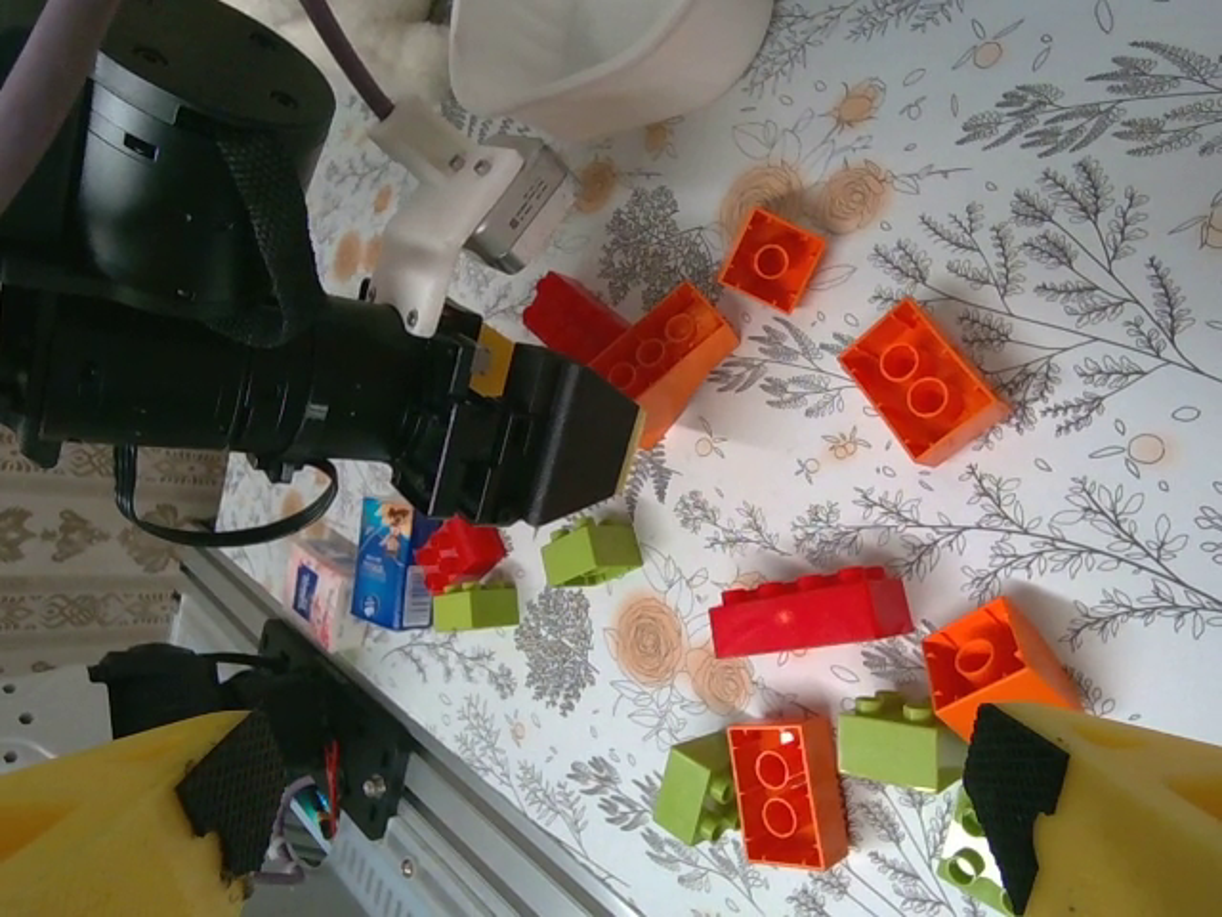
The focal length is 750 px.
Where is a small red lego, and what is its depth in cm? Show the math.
Location: (850, 606)
Opposite edges: (710, 623), (905, 598)
Size in the image = √((905 − 710)² + (623 − 598)²) = 197 px
Actual size ≈ 6.9 cm
Distance = focal length × actual size / size in the image = 750 × 6.9 / 197 = 26.3 cm
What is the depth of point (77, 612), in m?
0.668
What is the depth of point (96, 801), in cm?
6.7
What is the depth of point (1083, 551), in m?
0.227
